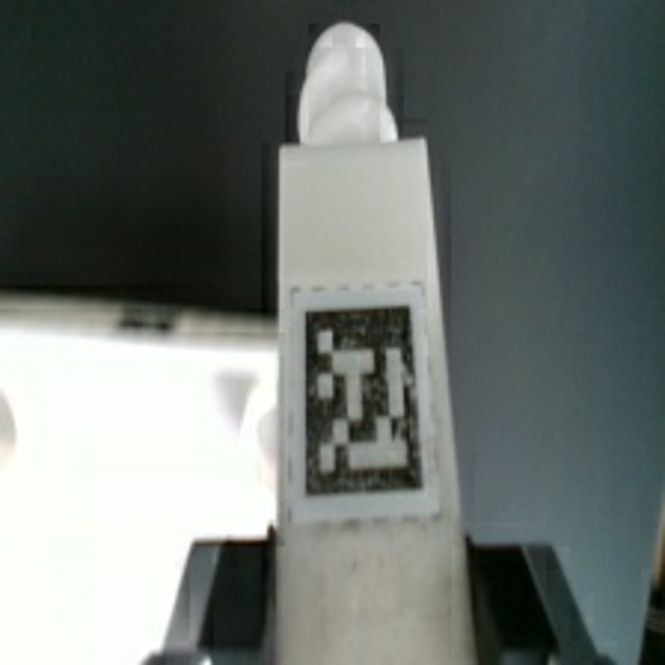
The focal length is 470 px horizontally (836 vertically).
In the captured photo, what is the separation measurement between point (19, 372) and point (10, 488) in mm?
32

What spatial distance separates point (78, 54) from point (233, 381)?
0.326ft

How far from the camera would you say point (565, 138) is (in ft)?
0.718

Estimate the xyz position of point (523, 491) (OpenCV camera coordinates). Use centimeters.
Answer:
(9.6, 4.7, 24.1)

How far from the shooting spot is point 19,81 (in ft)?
0.635

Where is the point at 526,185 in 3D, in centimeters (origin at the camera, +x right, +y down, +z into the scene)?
(8.9, -3.7, 22.0)

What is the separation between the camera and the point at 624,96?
219mm

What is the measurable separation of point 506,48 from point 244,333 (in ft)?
0.447

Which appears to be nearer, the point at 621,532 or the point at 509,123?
the point at 509,123

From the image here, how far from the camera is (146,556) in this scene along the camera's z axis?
223mm

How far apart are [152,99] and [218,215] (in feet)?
0.122

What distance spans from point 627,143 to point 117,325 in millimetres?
238

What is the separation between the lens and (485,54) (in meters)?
0.210

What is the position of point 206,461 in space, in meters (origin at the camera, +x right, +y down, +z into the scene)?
(-0.061, 0.035, 0.219)

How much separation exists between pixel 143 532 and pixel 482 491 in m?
0.165

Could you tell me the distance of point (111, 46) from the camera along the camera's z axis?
0.195m

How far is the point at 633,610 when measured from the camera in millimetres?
258

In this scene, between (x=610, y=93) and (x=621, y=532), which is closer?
(x=610, y=93)

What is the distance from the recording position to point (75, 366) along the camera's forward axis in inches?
7.99

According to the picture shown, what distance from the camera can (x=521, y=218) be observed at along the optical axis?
0.726 feet

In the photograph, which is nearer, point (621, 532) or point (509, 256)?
point (509, 256)
